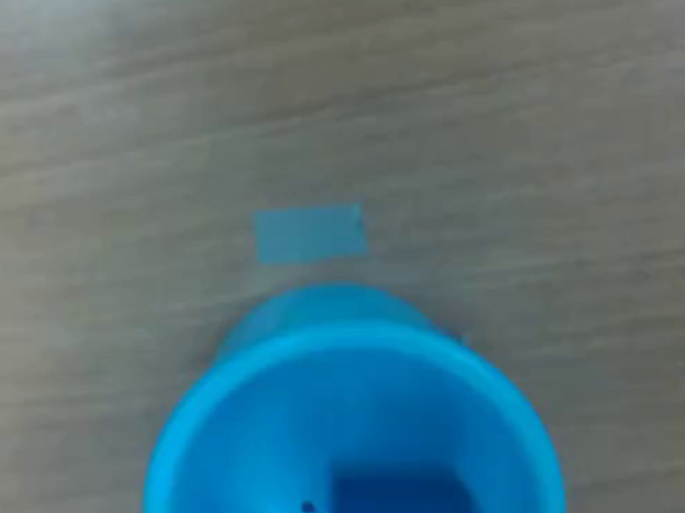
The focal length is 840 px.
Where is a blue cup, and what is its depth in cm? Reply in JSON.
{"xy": [346, 429], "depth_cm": 26.9}
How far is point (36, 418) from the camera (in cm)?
28.0
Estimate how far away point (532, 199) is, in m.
0.254
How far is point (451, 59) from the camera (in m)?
0.245
